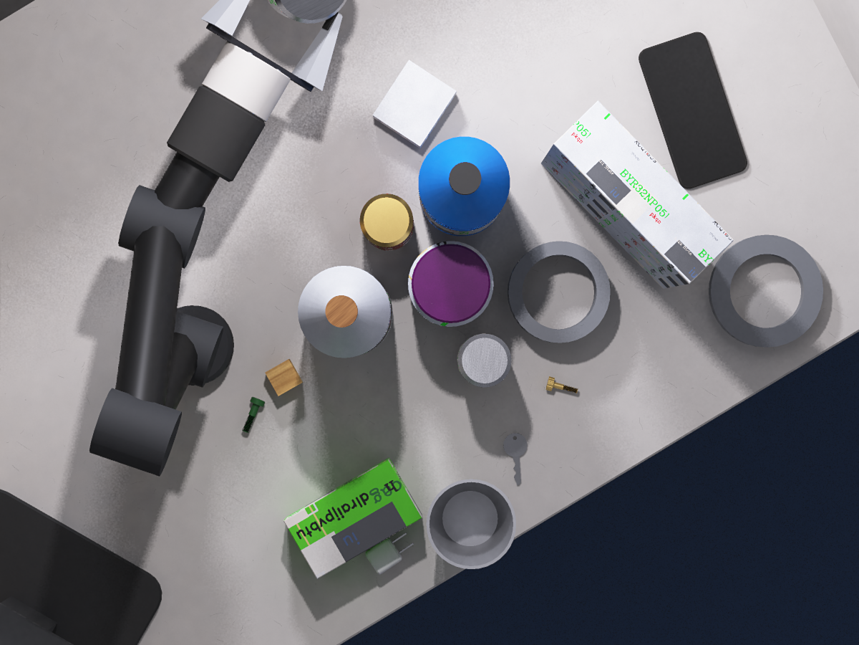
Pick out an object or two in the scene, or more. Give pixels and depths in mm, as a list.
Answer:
- box [353, 518]: 2985 mm

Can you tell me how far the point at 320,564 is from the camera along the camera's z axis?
298.5 centimetres

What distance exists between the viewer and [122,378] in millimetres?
2723

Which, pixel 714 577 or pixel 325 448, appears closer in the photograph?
pixel 325 448

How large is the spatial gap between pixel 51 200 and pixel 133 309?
322 mm

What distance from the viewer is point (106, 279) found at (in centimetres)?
305.1

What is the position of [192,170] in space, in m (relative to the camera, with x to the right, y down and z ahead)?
(-0.228, -0.146, 2.840)

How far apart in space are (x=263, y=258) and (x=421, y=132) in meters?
0.211

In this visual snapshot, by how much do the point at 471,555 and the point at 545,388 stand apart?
0.628 feet

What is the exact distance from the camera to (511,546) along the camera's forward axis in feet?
12.939

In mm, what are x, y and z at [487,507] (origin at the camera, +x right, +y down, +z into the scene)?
(60, 190, 3047)

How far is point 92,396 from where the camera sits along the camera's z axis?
305.1 centimetres

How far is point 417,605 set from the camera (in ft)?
12.938

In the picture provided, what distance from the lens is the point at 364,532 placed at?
2.985m

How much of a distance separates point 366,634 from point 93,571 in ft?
3.130

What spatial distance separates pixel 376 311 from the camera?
2.796 meters

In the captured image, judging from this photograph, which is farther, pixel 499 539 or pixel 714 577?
pixel 714 577

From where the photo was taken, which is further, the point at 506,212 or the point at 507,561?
the point at 507,561
